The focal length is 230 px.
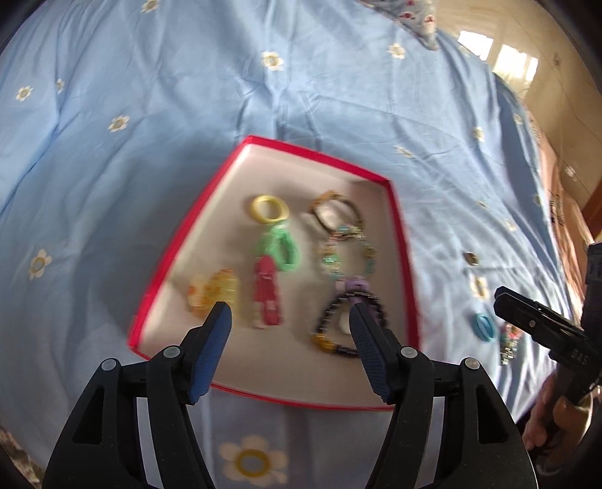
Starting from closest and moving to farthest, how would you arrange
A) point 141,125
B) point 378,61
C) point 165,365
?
point 165,365
point 141,125
point 378,61

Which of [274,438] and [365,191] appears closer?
[274,438]

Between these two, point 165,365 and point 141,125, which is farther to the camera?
point 141,125

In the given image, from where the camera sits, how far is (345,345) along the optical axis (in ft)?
0.562

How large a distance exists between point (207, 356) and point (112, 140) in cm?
43.5

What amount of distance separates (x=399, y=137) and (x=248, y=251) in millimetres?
431

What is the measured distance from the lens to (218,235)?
0.211 meters

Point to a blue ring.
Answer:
(482, 326)

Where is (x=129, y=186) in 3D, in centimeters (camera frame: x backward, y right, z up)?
(-24.5, -21.1, 8.1)

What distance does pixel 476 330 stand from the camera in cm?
18.9

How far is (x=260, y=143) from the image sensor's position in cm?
29.2

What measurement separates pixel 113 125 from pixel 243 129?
0.913 ft

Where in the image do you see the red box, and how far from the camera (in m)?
(395, 203), 0.272 m

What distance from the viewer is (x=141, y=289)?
167 mm

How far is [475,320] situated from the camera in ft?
0.645

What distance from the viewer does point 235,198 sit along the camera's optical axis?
9.60 inches

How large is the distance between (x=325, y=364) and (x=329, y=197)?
0.172 meters

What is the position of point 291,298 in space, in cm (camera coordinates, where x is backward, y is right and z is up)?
(-19.0, 0.1, -4.3)

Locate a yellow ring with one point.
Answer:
[268, 208]

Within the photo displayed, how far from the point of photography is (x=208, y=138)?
0.340 meters

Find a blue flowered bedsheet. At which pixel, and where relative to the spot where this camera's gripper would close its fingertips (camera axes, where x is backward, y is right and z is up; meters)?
[151,113], offset (-0.206, -0.271, 0.296)
